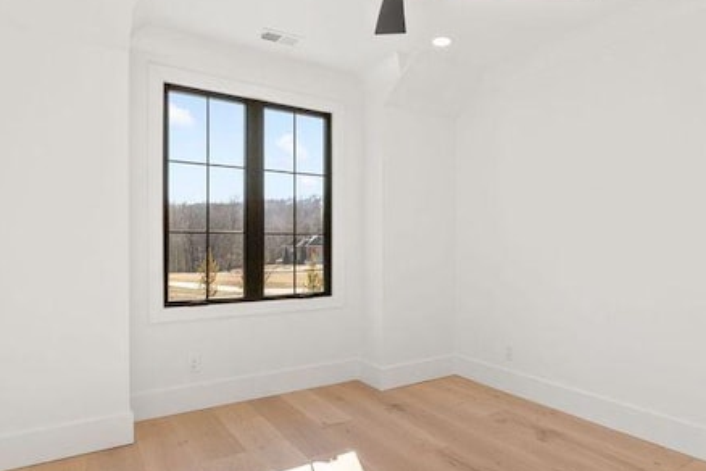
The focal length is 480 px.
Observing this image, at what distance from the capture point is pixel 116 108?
3.03 m

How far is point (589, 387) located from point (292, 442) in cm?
198

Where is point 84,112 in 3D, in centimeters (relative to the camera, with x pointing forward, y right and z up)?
(295, -150, 70)

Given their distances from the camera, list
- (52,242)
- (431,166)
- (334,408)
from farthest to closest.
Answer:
1. (431,166)
2. (334,408)
3. (52,242)

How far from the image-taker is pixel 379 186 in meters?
3.97

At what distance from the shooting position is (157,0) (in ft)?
9.91

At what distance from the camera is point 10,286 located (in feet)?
9.10

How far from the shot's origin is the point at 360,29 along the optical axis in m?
3.29

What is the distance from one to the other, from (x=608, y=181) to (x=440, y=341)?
1986mm

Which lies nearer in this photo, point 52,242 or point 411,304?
point 52,242

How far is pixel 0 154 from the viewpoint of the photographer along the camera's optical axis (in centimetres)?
276

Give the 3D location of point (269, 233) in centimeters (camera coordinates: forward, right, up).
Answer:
(393, -64, 2)

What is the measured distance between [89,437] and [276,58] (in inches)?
111

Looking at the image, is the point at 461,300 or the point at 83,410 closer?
the point at 83,410

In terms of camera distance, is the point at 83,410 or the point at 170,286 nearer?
the point at 83,410

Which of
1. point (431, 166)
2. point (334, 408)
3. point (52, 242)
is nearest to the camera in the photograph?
point (52, 242)

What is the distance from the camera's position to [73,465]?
2.75 meters

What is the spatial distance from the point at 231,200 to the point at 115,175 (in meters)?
0.91

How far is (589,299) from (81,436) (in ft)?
10.5

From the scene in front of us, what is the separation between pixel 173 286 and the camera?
11.8ft

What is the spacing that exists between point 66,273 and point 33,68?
1.12 meters

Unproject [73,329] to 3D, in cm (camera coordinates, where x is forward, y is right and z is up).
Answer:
(291, -155, -53)

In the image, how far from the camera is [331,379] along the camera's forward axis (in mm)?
4050
